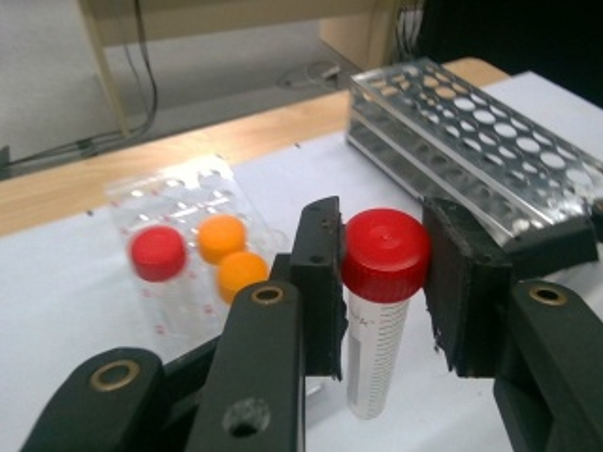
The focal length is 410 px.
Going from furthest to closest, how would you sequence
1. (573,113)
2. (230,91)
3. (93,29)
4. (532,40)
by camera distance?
(230,91), (93,29), (532,40), (573,113)

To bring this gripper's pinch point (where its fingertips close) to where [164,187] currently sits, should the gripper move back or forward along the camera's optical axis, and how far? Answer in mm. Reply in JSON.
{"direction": "forward", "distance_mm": 164}

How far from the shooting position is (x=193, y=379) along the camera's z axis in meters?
0.070

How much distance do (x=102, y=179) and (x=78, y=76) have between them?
1.821 meters

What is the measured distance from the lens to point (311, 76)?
2.007m

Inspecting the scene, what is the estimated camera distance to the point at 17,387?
25.5cm

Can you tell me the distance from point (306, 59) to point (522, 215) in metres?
2.055

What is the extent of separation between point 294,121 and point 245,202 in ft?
0.845

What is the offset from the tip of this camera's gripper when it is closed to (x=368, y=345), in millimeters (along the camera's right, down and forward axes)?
(0, 34, 13)

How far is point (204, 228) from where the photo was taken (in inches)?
7.04

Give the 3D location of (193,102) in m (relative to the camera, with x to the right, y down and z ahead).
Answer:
(-0.459, -0.529, 1.800)

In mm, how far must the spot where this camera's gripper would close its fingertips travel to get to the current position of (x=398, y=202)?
272

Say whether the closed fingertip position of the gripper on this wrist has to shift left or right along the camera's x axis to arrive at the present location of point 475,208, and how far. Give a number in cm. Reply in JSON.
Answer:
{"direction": "right", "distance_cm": 11.6}

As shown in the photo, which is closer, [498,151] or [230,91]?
[498,151]

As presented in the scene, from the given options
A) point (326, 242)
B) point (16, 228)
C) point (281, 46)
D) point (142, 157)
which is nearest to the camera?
point (326, 242)

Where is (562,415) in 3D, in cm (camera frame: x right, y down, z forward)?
(3.3, 2.4, 4.9)

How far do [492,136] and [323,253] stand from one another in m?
0.299

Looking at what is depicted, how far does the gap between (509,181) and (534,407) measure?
0.258 metres

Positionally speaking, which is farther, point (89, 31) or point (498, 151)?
point (89, 31)

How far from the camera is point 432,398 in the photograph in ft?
0.818

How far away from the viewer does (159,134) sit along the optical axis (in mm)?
1628

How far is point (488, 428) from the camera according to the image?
0.776 feet

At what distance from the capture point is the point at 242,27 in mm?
1509

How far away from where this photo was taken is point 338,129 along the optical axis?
0.485 metres

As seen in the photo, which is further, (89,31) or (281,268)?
(89,31)

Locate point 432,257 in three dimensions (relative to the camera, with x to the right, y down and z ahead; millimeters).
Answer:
(31, 7, 95)

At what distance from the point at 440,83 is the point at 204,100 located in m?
1.586
